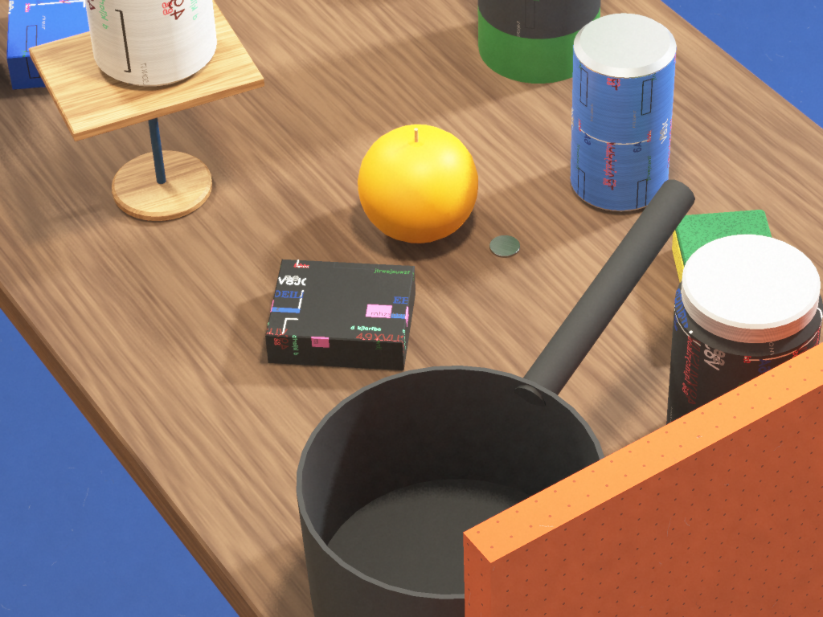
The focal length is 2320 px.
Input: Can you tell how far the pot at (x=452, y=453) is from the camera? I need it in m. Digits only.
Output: 1.37
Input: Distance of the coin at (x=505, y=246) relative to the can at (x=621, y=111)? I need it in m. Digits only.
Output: 0.12
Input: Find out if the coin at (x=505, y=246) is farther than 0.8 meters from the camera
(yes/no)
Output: yes
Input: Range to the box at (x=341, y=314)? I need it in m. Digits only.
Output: 1.46
